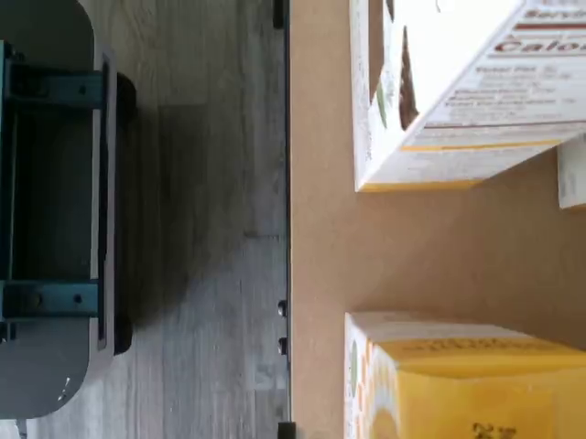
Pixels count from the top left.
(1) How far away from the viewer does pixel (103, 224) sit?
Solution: 67.9 centimetres
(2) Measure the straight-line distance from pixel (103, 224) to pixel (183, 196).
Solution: 31.1 centimetres
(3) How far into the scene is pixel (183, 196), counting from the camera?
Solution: 98.4 centimetres
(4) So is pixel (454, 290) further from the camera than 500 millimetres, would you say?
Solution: no
